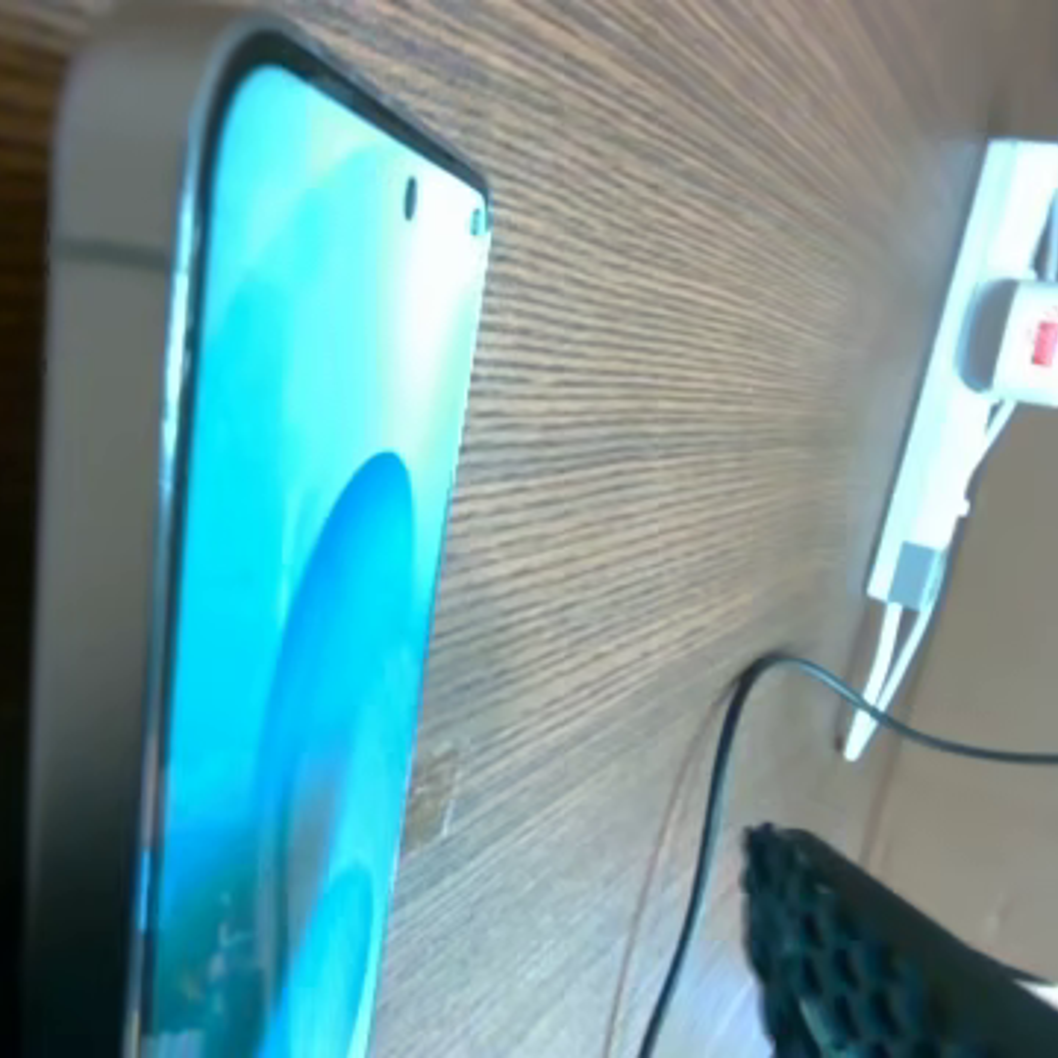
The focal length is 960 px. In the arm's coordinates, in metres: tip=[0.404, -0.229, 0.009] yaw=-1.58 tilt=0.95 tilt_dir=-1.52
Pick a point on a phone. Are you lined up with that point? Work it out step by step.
Phone: pixel (271, 218)
Where the gripper would land, going straight down: (371, 820)
Error right in the image: about -0.018 m
Error up in the image: about 0.063 m
Image right, in the arm's axes = (cos(yaw), sin(yaw)) = (cos(-1.58), sin(-1.58)) = (-0.009, -1.000)
Image up, in the arm's axes = (-sin(yaw), cos(yaw)) = (1.000, -0.009)
Move = error right * image right + error up * image up = -0.018 * (-0.009, -1.000) + 0.063 * (1.000, -0.009) = (0.063, 0.017) m
Target = tip + move = (0.404, -0.229) + (0.063, 0.017) = (0.467, -0.212) m
Distance to move = sqrt(0.063^2 + 0.017^2) = 0.065 m
Lined up (within 0.02 m)? 0.065 >= 0.02, so no
